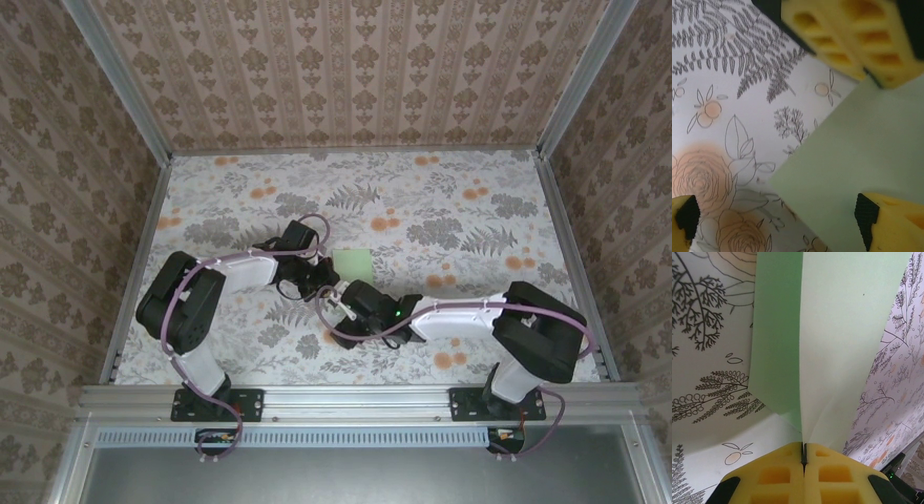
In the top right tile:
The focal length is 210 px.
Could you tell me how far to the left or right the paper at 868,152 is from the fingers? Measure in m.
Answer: right: 0.051
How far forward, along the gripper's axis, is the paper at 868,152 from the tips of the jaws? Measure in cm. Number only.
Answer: 2.7
